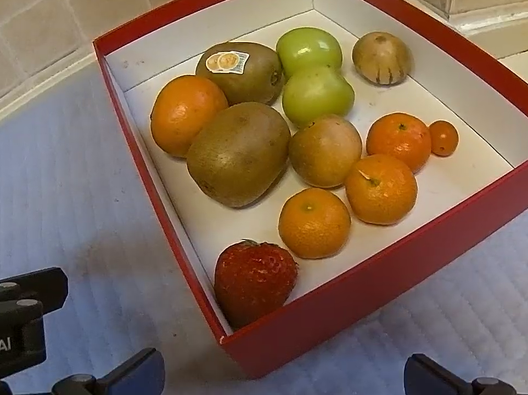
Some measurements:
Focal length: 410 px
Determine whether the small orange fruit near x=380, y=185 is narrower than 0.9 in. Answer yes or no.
No.
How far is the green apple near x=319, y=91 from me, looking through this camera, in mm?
About 249 mm.
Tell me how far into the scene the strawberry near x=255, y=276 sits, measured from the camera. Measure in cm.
About 19.8 cm.
